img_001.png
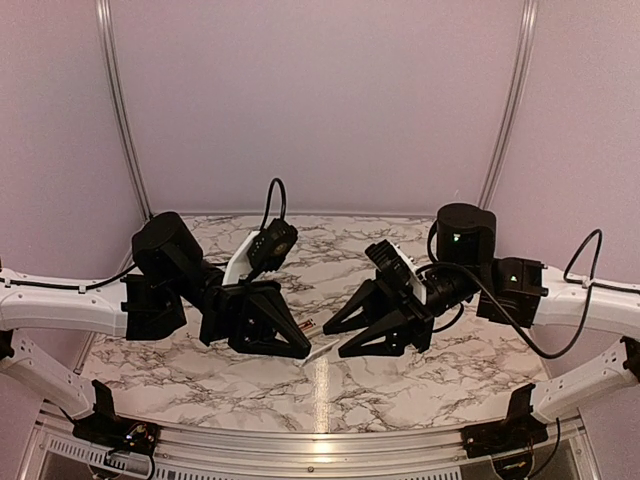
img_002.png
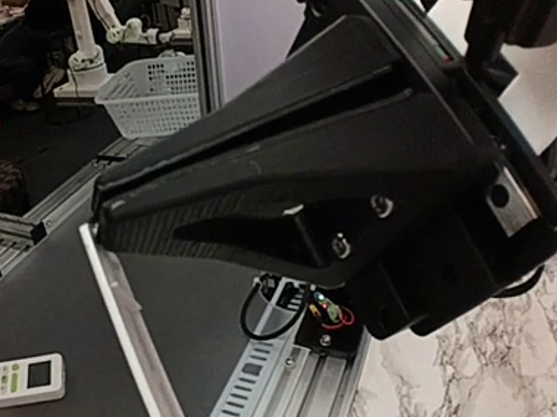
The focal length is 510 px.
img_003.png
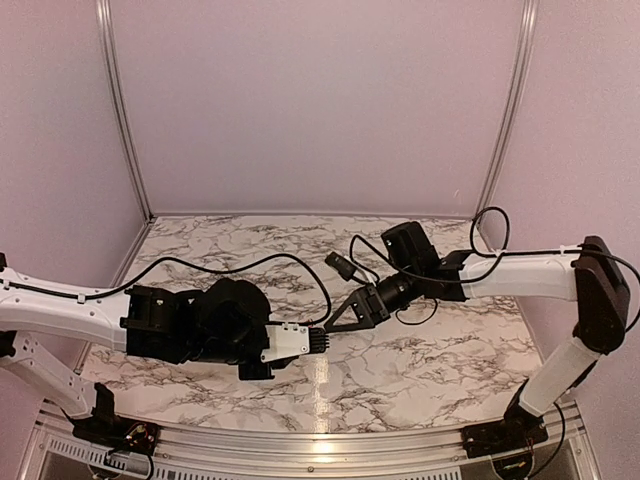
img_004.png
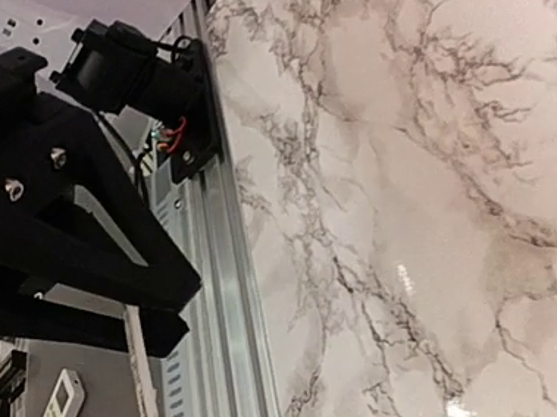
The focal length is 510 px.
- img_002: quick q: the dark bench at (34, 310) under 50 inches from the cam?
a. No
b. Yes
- b.
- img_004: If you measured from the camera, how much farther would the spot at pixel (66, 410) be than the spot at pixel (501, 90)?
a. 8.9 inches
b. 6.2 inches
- a.
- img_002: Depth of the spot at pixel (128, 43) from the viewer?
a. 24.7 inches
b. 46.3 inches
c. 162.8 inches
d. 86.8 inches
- b.
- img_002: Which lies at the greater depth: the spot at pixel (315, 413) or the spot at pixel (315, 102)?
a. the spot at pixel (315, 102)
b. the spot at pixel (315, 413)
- b.
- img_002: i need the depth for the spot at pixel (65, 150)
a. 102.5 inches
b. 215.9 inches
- a.
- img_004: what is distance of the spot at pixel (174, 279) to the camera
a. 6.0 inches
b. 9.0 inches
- a.
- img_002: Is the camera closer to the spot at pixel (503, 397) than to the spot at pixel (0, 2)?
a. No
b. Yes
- b.
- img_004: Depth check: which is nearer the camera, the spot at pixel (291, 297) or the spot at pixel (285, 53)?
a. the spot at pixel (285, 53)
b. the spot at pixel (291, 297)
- b.
